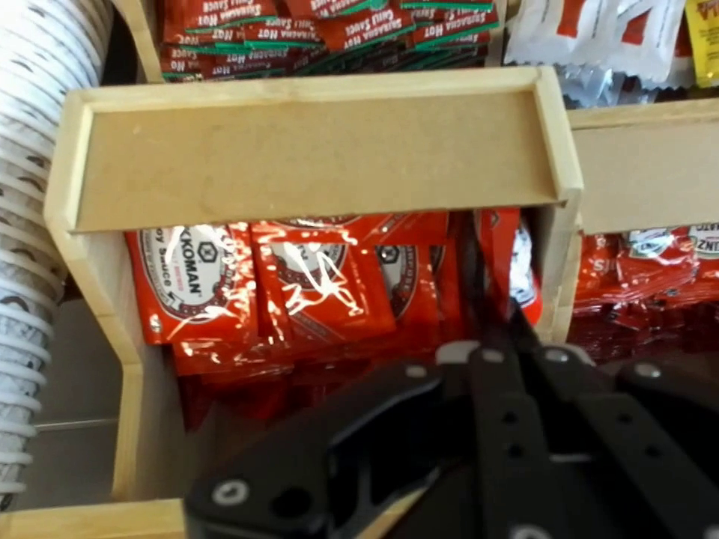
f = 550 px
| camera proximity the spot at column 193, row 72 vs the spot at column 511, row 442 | the spot at column 511, row 442 |
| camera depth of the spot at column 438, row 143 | 7.0 inches |
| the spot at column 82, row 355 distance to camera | 14.9 inches |
